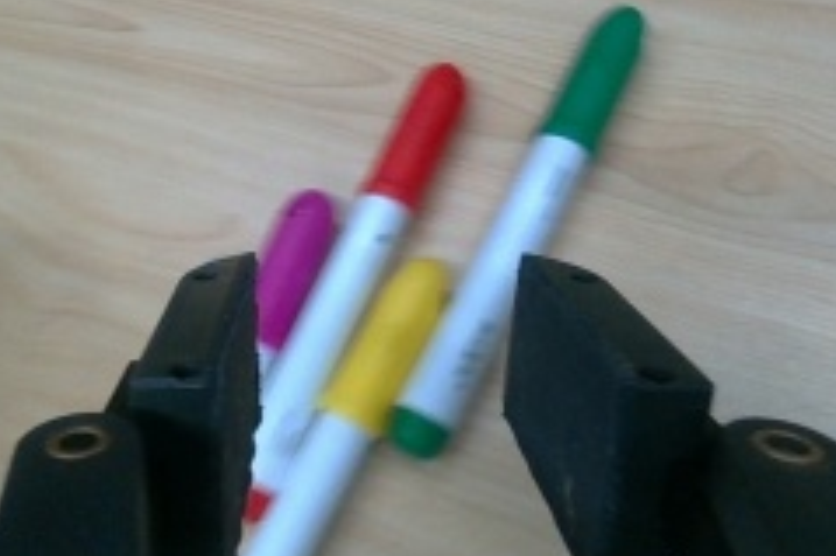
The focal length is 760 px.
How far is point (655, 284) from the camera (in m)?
0.191
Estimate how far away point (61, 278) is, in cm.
24.0
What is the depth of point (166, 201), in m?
0.241
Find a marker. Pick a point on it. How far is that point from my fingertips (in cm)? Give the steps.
Where the fingertips would meet: at (370, 330), depth ≈ 11.2 cm
Marker: at (442, 386), depth ≈ 18.1 cm
Ahead = object depth - fingertip depth = 18.1 - 11.2 = 6.9 cm
Right of the fingertips ≈ 2.3 cm
Down from the fingertips ≈ 1.7 cm
Total distance = √(ahead² + right² + down²) = √(6.9² + 2.3² + 1.7²) = 7.5 cm
